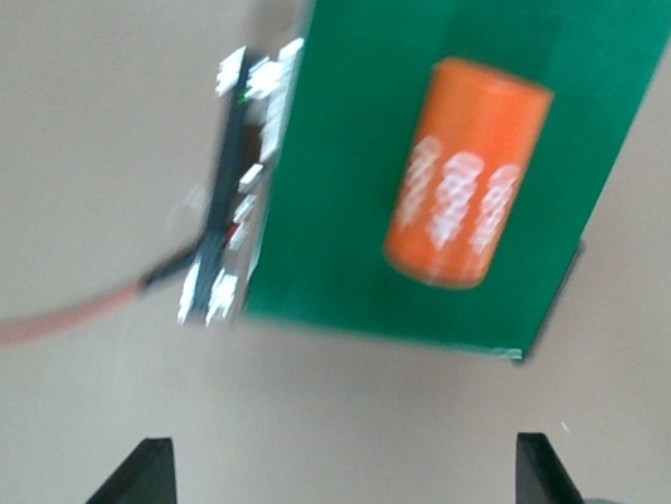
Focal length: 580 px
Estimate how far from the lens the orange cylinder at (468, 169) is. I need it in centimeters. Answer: 21.7 cm
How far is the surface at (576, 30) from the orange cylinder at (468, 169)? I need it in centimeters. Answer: 7.3 cm
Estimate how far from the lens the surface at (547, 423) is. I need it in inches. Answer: 16.5 in
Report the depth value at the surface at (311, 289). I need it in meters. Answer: 0.275 m
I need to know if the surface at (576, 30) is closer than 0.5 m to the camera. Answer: yes
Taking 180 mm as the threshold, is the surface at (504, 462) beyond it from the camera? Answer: yes
